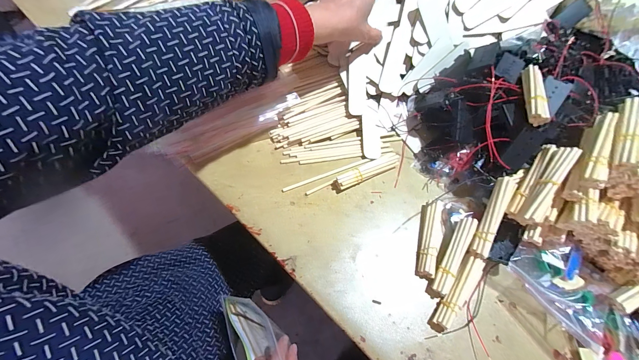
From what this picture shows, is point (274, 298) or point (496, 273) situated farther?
point (274, 298)

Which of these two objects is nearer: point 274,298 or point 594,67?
point 594,67

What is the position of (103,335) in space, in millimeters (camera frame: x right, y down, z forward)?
(-151, 109, 188)

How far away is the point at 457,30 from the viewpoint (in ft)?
1.431

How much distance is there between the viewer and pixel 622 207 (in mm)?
307

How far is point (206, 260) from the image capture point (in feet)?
1.650

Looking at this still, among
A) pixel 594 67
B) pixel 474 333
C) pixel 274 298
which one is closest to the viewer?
pixel 474 333

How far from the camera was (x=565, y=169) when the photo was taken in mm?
307

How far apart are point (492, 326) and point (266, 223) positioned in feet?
0.995

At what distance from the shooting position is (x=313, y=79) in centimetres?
45.7

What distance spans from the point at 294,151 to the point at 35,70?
0.285m

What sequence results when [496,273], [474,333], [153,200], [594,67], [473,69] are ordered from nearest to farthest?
[474,333]
[496,273]
[473,69]
[594,67]
[153,200]

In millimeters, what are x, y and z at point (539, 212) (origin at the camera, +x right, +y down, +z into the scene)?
(248, 37, 303)

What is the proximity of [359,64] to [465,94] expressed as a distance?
170mm

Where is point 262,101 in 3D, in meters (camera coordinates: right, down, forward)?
(-0.083, -0.115, 0.391)

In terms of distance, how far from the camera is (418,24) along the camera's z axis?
0.430 m

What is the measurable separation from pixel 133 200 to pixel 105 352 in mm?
1140

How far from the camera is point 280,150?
0.424 metres

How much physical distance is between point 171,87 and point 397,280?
329mm

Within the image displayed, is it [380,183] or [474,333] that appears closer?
[474,333]

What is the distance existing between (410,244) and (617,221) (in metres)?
0.221

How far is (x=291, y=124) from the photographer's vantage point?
1.419 ft

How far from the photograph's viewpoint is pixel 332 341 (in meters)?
0.950
